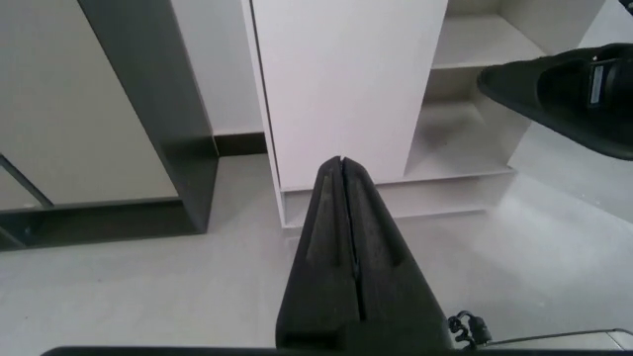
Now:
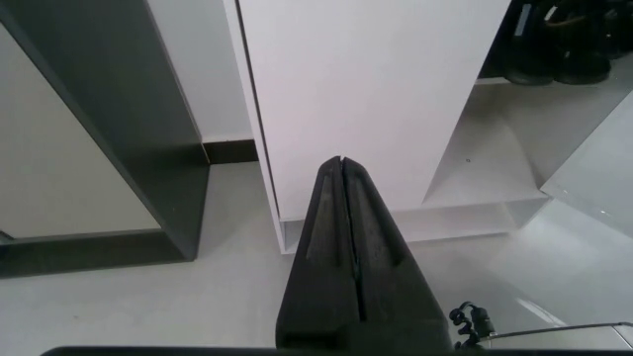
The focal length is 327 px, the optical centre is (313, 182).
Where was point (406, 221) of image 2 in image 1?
[391, 196]
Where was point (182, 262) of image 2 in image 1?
[195, 234]
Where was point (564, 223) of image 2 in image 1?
[536, 202]
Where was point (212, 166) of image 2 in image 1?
[220, 158]
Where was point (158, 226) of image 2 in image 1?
[177, 196]
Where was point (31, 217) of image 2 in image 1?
[72, 184]
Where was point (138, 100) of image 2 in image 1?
[165, 86]
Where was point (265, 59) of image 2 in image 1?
[269, 40]
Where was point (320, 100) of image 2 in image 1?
[312, 75]
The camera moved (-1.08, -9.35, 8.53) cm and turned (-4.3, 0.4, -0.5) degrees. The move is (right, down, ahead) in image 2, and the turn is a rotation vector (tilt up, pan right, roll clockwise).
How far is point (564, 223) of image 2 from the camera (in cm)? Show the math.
In image 1: (536, 202)
Lens distortion: small
Without the rotation = (536, 202) rotated by (4.3, -0.4, 0.5) degrees = (532, 179)
Shift in y = 179 - 223 = -44 px
Pixels from centre = 179 - 182 = -3 px
Depth = (focal length * move down - pixels from centre * move ahead) / shift = (327 * (-9.35) - (-3) * 8.53) / (-44) = (-3057.45 - (-25.59)) / (-44) = -3031.86 / (-44) = 68.9 cm
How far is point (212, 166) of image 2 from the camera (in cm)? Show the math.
In image 1: (220, 158)
Lens distortion: small
Without the rotation = (220, 158) rotated by (4.3, -0.4, 0.5) degrees = (217, 132)
Shift in y = 132 - 166 = -34 px
Pixels from centre = 132 - 182 = -50 px
Depth = (focal length * move down - pixels from centre * move ahead) / shift = (327 * (-9.35) - (-50) * 8.53) / (-34) = (-3057.45 - (-426.5)) / (-34) = -2630.95 / (-34) = 77.4 cm
